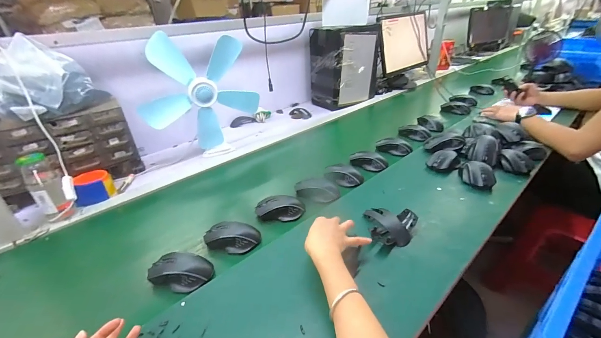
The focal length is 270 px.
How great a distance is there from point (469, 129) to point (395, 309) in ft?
2.594

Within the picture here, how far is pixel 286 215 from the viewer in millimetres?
645

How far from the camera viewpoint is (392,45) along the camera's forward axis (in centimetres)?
148.0

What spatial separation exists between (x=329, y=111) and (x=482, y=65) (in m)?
1.594

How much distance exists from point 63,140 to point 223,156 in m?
0.410

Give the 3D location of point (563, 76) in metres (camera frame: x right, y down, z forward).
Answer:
(1.418, -0.498, 1.472)

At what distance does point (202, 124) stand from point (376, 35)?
960mm

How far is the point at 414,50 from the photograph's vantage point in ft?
4.980

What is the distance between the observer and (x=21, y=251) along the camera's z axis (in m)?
0.601

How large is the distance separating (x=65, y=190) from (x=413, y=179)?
88.4 cm

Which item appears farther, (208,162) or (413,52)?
(413,52)

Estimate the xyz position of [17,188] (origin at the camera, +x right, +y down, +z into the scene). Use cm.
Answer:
(-74.0, 5.0, 71.3)

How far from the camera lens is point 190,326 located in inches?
17.06

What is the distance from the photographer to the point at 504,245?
1.296 metres

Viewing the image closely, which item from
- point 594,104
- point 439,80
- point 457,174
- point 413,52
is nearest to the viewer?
point 457,174

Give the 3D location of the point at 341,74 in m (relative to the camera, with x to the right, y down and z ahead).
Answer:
(0.185, -0.422, 1.227)

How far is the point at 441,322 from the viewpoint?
0.635 meters

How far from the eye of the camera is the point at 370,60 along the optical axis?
4.333ft

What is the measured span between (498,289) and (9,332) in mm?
1713

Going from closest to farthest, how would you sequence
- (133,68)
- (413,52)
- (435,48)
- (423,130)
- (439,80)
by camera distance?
(133,68)
(423,130)
(413,52)
(435,48)
(439,80)

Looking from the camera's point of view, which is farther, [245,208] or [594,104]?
[594,104]

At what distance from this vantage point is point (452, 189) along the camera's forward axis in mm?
708
